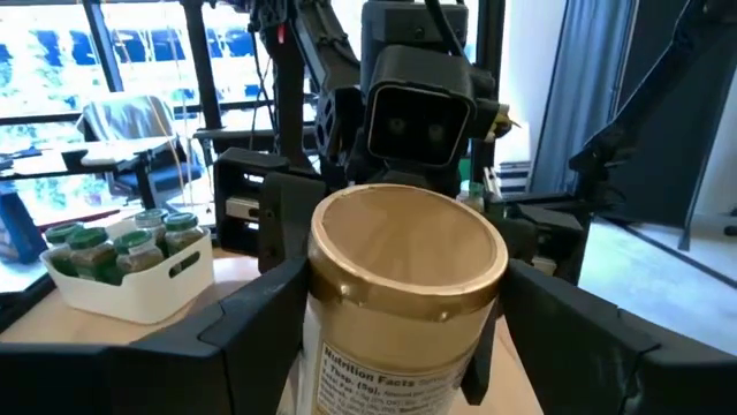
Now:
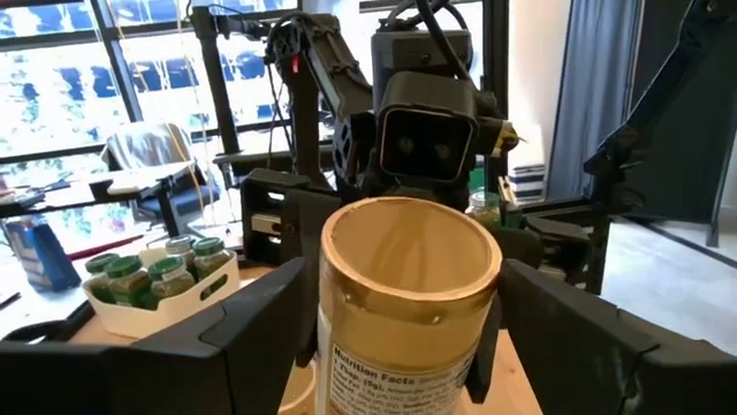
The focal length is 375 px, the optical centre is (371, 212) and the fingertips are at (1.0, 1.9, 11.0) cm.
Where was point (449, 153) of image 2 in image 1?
[442, 136]
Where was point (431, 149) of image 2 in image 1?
[423, 131]
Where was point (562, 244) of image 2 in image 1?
[553, 234]
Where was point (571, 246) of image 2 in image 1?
[564, 236]
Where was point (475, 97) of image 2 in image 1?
[472, 76]
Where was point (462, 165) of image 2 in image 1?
[455, 149]
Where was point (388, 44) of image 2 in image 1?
[380, 14]
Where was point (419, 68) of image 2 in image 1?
[412, 43]
